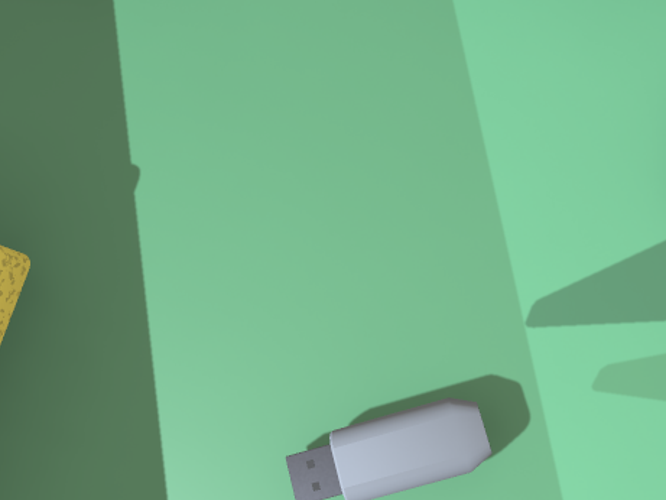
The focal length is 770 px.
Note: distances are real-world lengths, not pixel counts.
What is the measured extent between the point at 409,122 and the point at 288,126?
0.033 m

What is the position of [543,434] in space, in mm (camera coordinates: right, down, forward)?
(50, 44, 180)

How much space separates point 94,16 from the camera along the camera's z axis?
232 millimetres

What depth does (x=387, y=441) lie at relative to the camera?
0.581 ft

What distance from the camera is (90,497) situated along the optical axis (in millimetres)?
199

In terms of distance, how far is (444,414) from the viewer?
0.176m

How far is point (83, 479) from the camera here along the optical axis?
0.201 metres

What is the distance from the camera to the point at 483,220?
0.639 ft

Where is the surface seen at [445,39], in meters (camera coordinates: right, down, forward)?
(0.031, -0.057, 0.208)

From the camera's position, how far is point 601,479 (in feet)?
0.576

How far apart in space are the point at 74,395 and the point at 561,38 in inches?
6.30

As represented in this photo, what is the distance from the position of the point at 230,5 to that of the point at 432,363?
117mm

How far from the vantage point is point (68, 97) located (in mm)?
227

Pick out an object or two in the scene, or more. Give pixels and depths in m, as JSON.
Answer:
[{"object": "USB stick", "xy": [392, 454], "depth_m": 0.176}]
